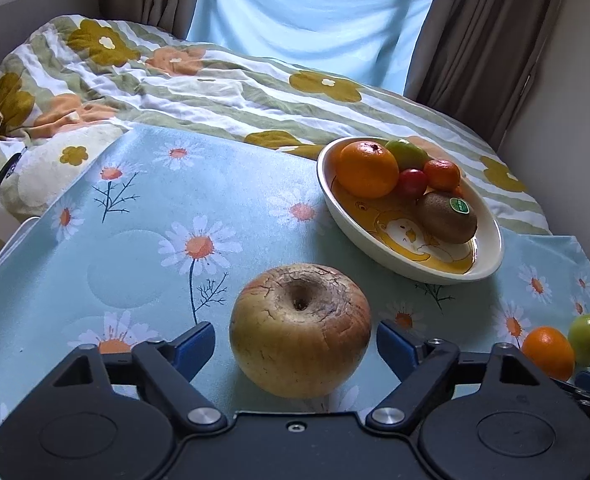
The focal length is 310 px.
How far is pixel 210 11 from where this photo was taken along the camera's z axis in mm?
1228

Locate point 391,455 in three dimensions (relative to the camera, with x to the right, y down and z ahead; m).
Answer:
(0.019, 0.041, 0.048)

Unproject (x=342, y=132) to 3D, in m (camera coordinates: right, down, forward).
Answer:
(0.127, -0.293, 0.806)

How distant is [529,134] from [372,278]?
4.464 ft

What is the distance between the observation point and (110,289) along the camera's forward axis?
0.184m

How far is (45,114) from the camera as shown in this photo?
0.600 m

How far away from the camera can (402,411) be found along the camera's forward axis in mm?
62

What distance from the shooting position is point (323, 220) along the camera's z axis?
0.272 meters

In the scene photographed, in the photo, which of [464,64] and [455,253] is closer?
[455,253]

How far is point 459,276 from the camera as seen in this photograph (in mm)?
211

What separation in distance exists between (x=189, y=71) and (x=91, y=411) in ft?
3.748

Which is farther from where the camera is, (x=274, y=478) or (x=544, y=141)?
(x=544, y=141)

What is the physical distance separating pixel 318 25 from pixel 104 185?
143.6 cm

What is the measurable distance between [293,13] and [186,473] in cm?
163.6

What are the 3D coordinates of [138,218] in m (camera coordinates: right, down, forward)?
(-0.127, -0.018, 0.231)

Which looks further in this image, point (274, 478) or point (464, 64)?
point (464, 64)

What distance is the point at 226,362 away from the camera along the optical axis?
17.1cm

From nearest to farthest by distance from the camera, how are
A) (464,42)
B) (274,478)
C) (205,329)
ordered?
(274,478), (205,329), (464,42)

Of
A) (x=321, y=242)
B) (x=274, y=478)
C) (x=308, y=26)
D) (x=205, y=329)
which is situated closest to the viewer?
(x=274, y=478)

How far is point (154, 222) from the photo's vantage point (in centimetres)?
23.3

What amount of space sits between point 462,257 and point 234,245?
21.0 centimetres

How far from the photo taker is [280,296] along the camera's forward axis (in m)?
0.137

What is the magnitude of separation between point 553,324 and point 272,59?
124.3 centimetres
